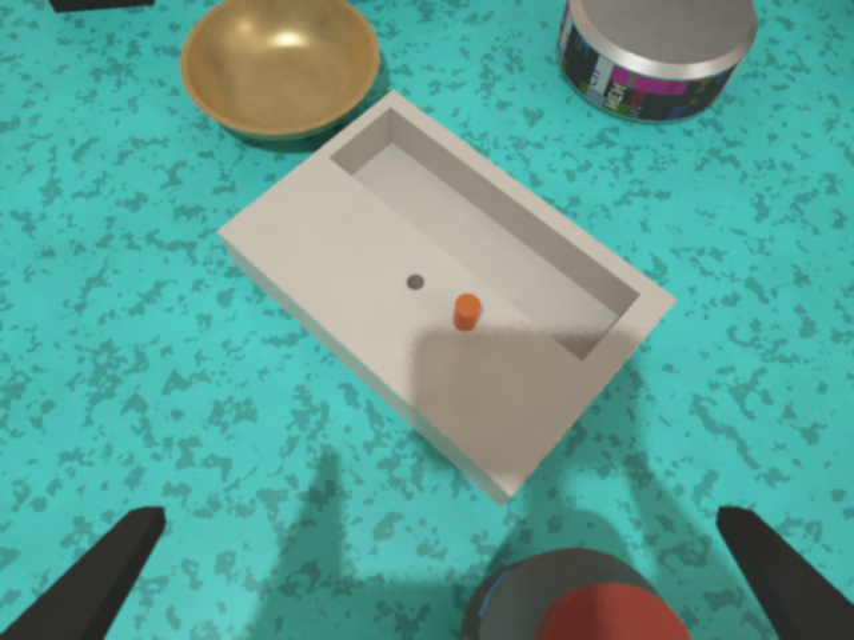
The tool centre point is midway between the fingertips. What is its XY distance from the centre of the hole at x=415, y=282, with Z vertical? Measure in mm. 94 mm
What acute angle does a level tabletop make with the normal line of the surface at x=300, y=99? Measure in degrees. 90°
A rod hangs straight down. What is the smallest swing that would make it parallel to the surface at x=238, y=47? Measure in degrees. 44°
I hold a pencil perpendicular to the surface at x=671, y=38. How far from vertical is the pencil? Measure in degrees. 0°
